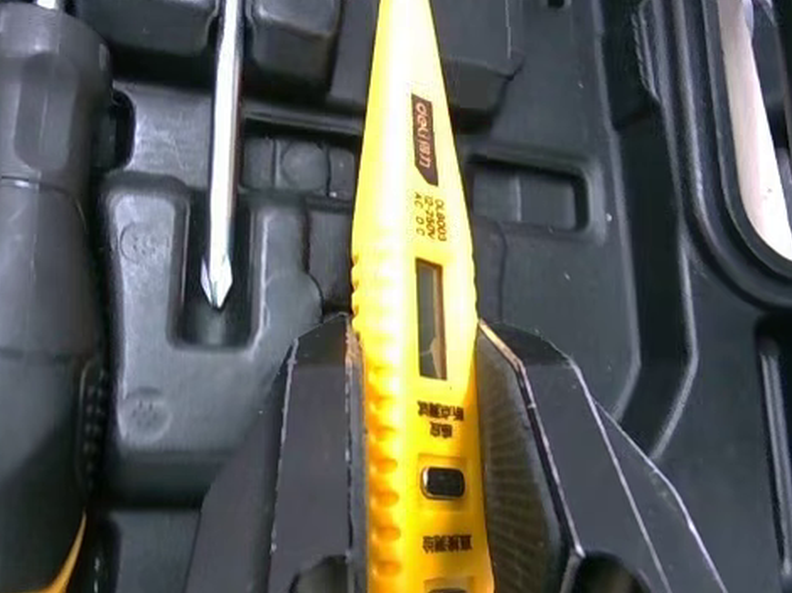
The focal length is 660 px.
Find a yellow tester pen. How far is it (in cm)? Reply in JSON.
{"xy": [413, 255], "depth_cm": 9.6}
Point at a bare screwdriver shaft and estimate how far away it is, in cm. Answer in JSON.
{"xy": [226, 122], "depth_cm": 10.8}
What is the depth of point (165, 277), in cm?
9.8
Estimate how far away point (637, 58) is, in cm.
13.8
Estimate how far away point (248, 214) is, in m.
0.11
